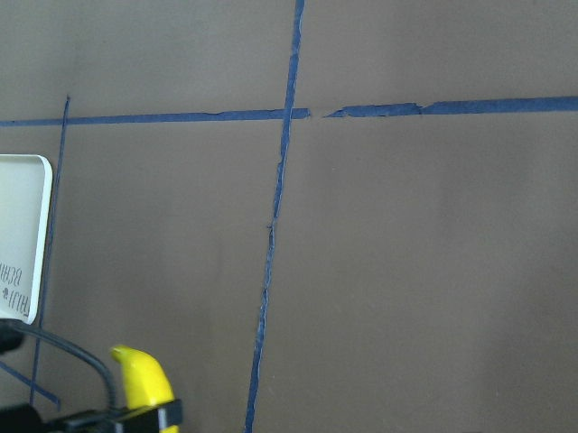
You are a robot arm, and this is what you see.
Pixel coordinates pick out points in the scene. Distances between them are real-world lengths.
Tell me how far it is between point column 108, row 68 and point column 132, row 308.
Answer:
32.6cm
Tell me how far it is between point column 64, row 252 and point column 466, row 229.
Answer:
54.4cm
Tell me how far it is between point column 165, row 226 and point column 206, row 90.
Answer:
16.4cm
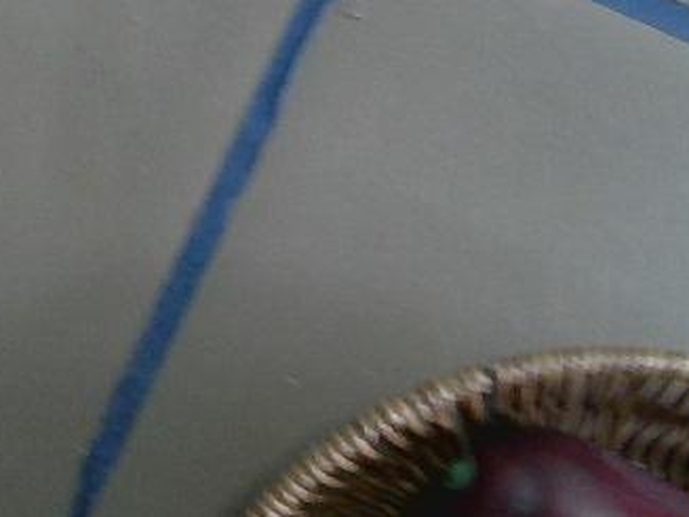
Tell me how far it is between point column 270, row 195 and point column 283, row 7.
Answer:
5.7cm
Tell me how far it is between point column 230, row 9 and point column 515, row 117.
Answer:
9.1cm
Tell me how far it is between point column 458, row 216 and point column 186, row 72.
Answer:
9.2cm
